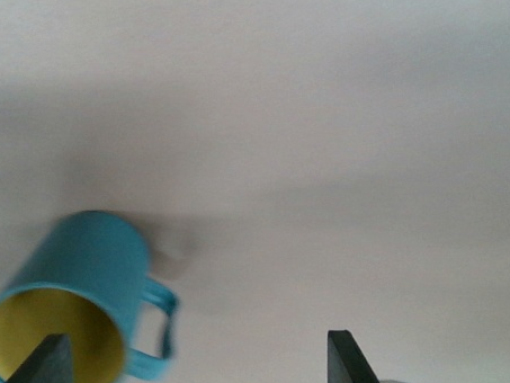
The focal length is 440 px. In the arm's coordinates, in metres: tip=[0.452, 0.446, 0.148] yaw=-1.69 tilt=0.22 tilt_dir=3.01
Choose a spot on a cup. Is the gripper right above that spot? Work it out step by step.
Cup: pixel (82, 286)
Spot straight below the gripper: (211, 196)
Gap right in the picture ≈ -0.060 m
Gap up in the picture ≈ -0.008 m
Picture right, in the arm's axes = (cos(yaw), sin(yaw)) = (cos(-1.69), sin(-1.69)) = (-0.119, -0.993)
Picture up, in the arm's axes = (-sin(yaw), cos(yaw)) = (0.993, -0.119)
Move = gap right × picture right + gap up × picture up = -0.060 × (-0.119, -0.993) + (-0.008) × (0.993, -0.119) = (-0.001, 0.061) m
New position = tip + move = (0.452, 0.446) + (-0.001, 0.061) = (0.451, 0.507) m
Length of the move = √((-0.001)² + 0.061²) = 0.061 m
Lined up (within 0.02 m)? 0.061 ≥ 0.02, so no
